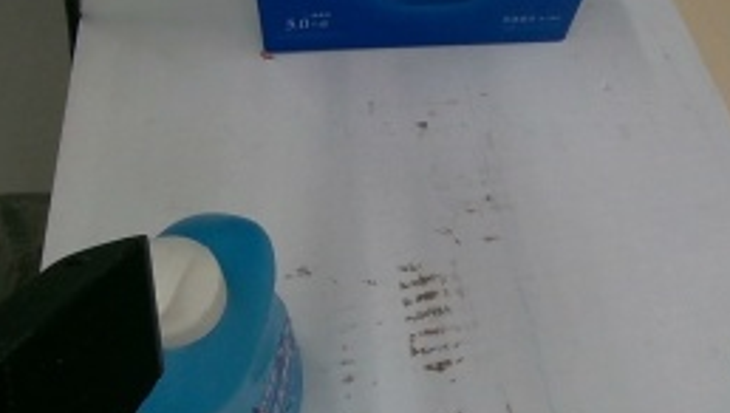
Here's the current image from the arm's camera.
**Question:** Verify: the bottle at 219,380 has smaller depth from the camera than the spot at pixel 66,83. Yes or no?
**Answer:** yes

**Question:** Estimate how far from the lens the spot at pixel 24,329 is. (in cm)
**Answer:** 7 centimeters from the camera.

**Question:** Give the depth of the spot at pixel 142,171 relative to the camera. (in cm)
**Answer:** The camera is 43 centimeters from the spot at pixel 142,171.

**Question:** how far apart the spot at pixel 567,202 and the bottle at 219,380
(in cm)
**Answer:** approx 30 centimeters

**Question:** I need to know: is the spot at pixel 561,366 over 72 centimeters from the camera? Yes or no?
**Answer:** no

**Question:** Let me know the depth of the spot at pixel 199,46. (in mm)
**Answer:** Maybe 491 millimeters.

